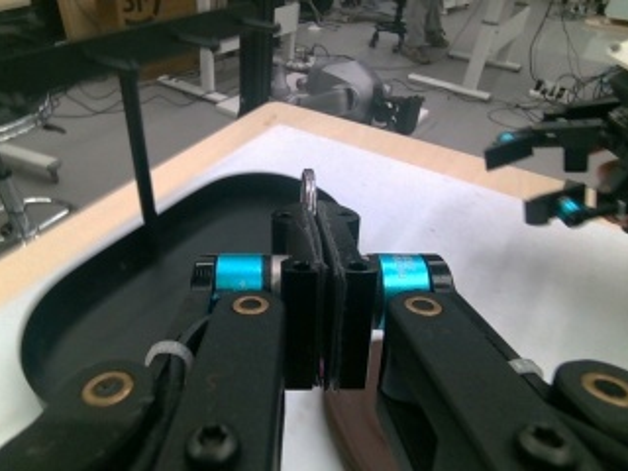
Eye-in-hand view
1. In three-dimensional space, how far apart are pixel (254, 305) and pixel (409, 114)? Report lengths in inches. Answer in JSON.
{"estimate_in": 80.7}
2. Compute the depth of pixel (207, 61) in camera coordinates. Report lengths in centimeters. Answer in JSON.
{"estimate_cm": 218.7}
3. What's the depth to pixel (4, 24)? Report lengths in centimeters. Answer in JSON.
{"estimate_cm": 213.2}
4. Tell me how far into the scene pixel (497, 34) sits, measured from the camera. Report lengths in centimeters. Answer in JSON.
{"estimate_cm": 247.8}
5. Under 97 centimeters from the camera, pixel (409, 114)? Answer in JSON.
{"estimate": false}
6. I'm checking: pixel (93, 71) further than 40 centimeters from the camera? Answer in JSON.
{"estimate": false}
